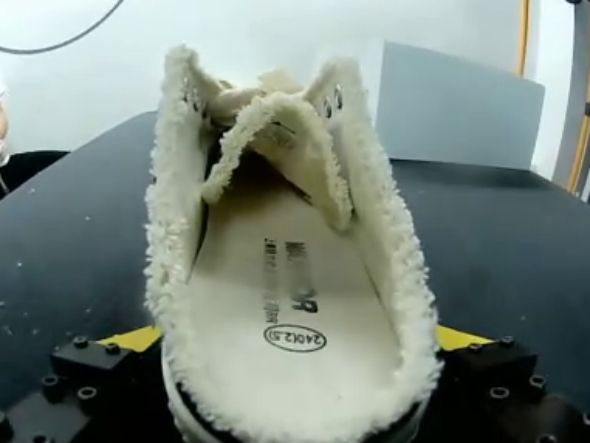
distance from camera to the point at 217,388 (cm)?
6.5 centimetres.
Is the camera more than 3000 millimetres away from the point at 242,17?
No.
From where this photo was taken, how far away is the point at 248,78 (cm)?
140.8 centimetres.
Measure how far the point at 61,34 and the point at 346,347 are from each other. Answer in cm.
176.2 centimetres.
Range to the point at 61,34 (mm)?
1067 millimetres.
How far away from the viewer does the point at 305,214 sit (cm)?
15.4 centimetres.
